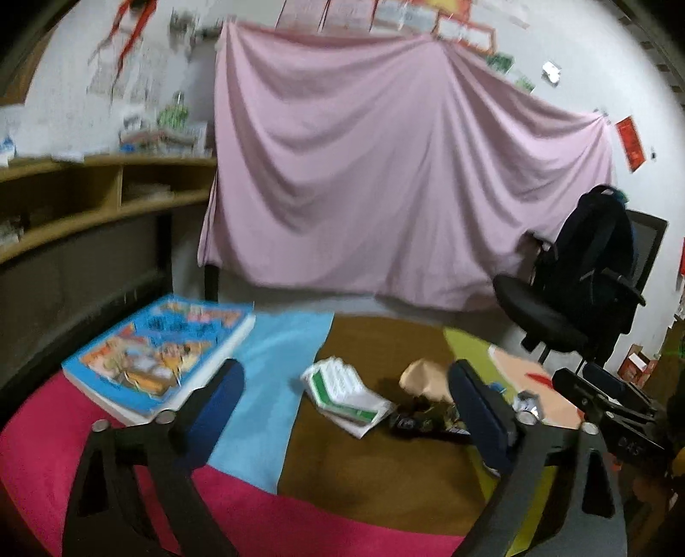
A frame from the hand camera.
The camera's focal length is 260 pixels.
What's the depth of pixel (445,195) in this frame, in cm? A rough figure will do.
Around 91 cm.
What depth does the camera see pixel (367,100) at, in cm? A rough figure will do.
Around 79 cm.
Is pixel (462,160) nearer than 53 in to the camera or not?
Yes.
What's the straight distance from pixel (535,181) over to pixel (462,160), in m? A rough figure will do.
Around 0.36 m.
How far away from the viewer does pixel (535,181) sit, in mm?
Around 832 mm.
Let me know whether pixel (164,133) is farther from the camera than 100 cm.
No.
